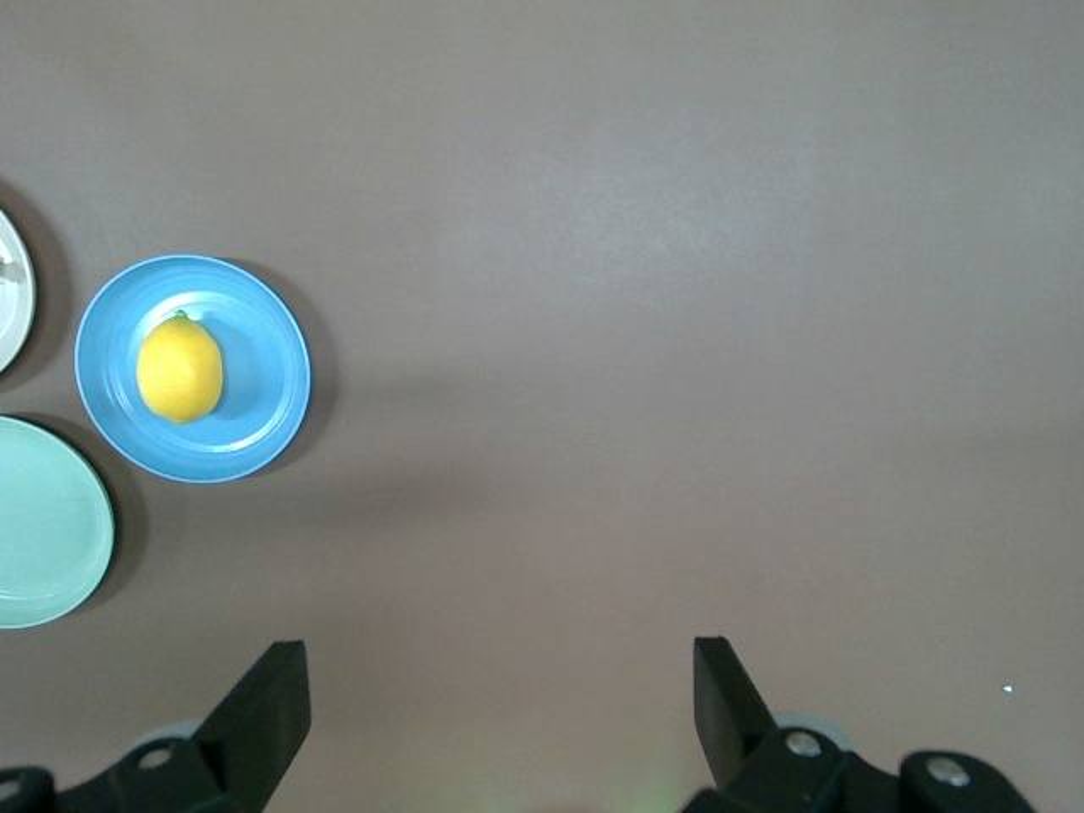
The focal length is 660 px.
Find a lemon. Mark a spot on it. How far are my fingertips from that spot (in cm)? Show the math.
Where the fingertips would meet: at (503, 647), depth: about 16.4 cm
Lemon: at (180, 370), depth: about 52.8 cm
Forward = object depth - fingertip depth = 52.8 - 16.4 = 36.4 cm
Right of the fingertips: about -28.6 cm
Down from the fingertips: about -9.1 cm
Distance = sqrt(forward^2 + right^2 + down^2) = sqrt(36.4^2 + (-28.6)^2 + (-9.1)^2) = 47.2 cm
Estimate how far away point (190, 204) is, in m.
0.565
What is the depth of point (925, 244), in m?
0.593
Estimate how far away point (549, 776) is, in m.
0.675
